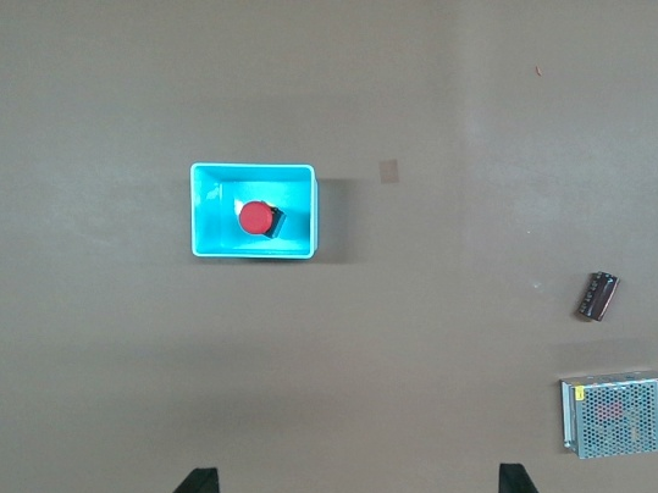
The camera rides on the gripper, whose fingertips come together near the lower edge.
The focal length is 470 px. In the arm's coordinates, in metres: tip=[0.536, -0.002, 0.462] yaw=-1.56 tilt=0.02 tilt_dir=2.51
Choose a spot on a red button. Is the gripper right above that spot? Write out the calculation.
Red button: pixel (256, 216)
Going straight down, the gripper lands at: (389, 307)
Error right in the picture: about -0.150 m
Error up in the picture: about 0.118 m
Picture right, in the arm's axes = (cos(yaw), sin(yaw)) = (cos(-1.56), sin(-1.56)) = (0.011, -1.000)
Picture up, in the arm's axes = (-sin(yaw), cos(yaw)) = (1.000, 0.011)
Move = error right * picture right + error up * picture up = -0.150 * (0.011, -1.000) + 0.118 * (1.000, 0.011) = (0.116, 0.151) m
New position = tip + move = (0.536, -0.002) + (0.116, 0.151) = (0.652, 0.149) m
Distance to move = sqrt(0.116^2 + 0.151^2) = 0.190 m
Lined up (within 0.02 m)? 0.190 >= 0.02, so no
